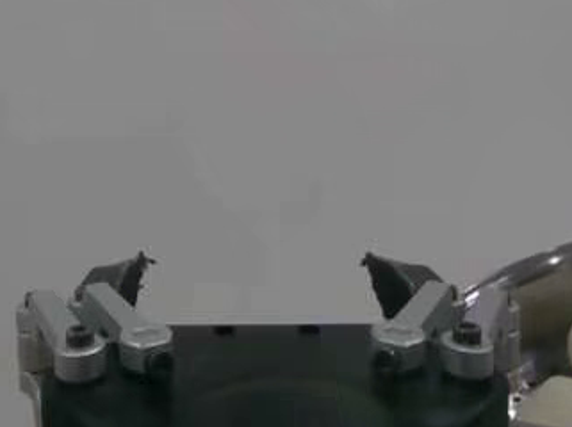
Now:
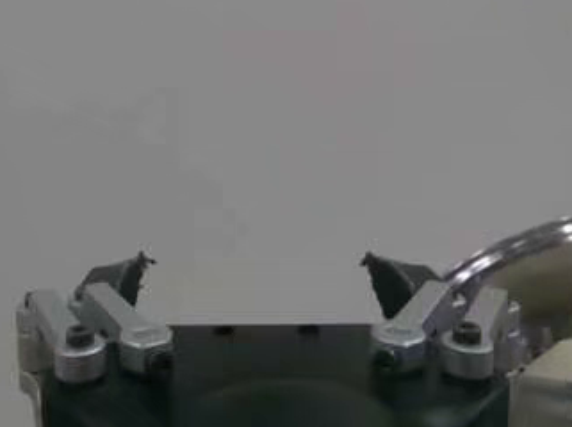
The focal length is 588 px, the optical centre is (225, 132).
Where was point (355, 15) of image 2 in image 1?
[345, 52]
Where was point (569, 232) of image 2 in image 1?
[556, 263]
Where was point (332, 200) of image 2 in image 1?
[330, 232]
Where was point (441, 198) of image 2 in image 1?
[435, 226]
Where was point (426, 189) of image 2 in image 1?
[421, 218]
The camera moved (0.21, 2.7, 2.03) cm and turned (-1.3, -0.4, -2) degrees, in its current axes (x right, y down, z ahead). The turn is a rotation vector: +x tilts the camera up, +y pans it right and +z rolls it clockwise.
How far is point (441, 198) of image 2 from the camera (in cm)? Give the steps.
Same point in image 1: (435, 226)
Lens distortion: small
Corrected for the turn = (435, 226) rotated by (1.3, 0.4, 2) degrees = (436, 220)
Disparity in y = 220 - 198 = 22 px
Pixels from centre = 220 - 132 = 88 px
Depth = (focal length * move down - pixels from centre * move ahead) / disparity = (588 * 2.7 - 88 * 2.03) / 22 = (1587.6 - 178.64) / 22 = 1408.96 / 22 = 64.0 cm
